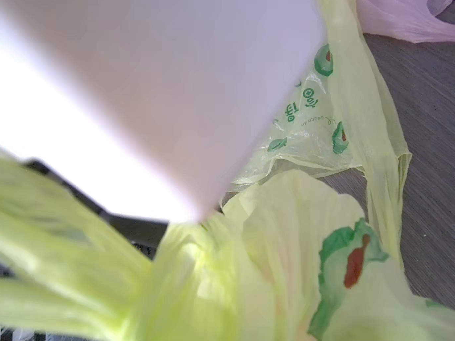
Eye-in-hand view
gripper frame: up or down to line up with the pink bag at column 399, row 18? up
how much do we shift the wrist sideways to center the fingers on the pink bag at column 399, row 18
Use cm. right: 23.0
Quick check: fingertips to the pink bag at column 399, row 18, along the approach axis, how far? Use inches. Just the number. 11.9
